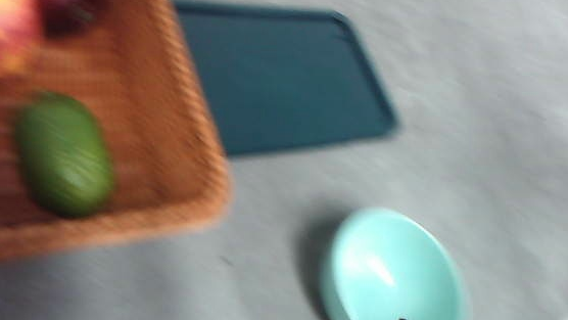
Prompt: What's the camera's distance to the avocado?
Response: Close to 26.9 cm.

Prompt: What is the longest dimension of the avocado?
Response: About 8.1 cm.

